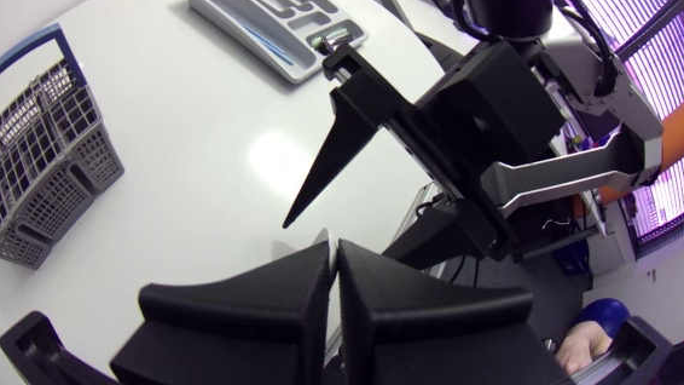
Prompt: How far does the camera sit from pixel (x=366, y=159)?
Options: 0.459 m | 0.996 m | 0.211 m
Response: 0.459 m

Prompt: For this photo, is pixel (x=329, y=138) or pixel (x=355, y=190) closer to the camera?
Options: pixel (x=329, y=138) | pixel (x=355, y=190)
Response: pixel (x=329, y=138)

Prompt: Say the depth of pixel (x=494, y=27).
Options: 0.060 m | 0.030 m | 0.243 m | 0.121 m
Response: 0.121 m

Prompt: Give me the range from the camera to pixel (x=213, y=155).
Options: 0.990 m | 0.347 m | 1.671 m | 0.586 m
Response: 0.347 m

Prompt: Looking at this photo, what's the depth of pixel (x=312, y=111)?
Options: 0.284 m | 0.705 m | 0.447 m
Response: 0.447 m

